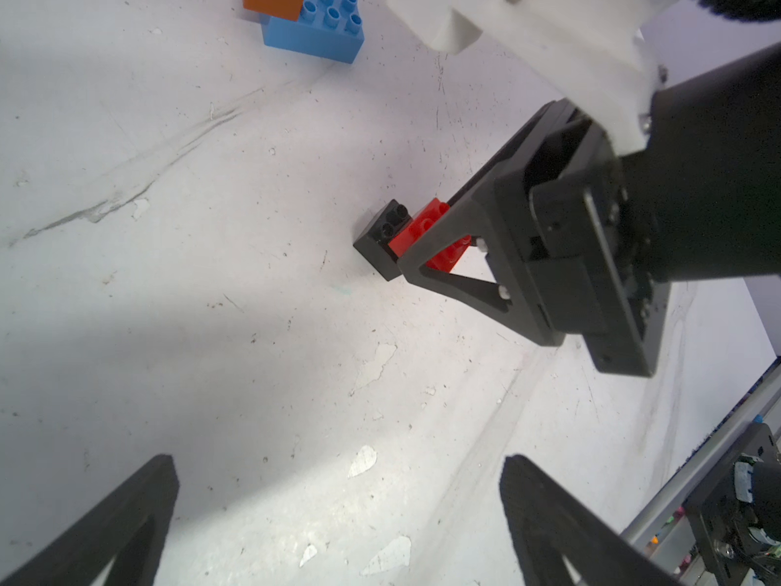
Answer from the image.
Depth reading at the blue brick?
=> 212 mm
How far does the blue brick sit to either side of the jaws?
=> left: 20 mm
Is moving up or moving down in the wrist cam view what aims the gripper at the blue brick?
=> up
